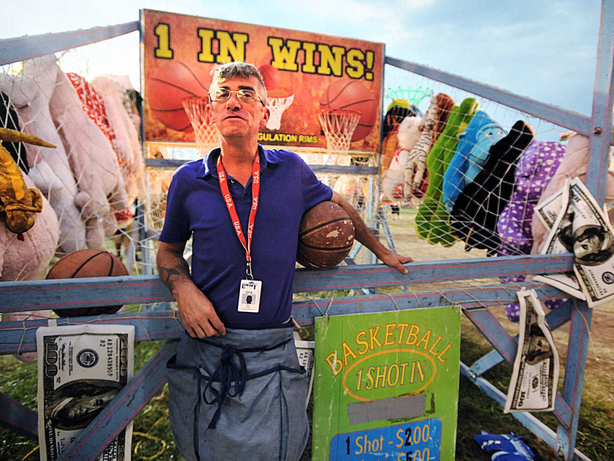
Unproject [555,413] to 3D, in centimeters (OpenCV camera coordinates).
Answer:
(162, 119, 223)

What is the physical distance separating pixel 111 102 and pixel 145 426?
343cm

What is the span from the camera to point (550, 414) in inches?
110

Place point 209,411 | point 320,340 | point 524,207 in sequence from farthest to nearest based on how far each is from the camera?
point 524,207, point 320,340, point 209,411

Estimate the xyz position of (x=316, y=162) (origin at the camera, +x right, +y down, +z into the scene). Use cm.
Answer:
(14, -96, 500)

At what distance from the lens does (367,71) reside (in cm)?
436

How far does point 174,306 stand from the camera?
269 centimetres

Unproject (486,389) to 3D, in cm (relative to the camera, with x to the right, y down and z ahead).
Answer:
(159, 140, 305)

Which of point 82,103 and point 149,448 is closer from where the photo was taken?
point 149,448

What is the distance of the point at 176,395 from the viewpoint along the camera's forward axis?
145 centimetres

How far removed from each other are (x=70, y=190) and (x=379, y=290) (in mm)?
4462

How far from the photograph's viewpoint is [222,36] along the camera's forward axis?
3.97 metres

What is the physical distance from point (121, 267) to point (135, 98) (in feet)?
9.50

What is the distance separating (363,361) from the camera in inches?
69.5

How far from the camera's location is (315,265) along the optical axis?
165cm

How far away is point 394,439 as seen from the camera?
6.03 feet

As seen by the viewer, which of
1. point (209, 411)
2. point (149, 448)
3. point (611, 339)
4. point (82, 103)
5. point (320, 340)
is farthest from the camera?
point (611, 339)

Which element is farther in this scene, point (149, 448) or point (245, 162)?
point (149, 448)

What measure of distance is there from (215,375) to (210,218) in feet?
1.97

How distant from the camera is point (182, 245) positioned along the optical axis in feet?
5.08

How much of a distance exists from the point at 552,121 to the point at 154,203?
536 centimetres

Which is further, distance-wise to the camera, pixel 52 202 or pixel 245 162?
pixel 52 202

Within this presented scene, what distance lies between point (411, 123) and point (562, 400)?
327 centimetres
